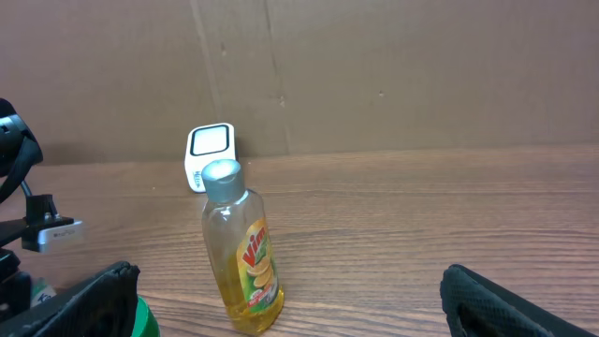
From the tips of the fingers, how far forward along the approach axis is the bottle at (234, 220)? 12.9 centimeters
Is the bottle left or right of the robot hand? left
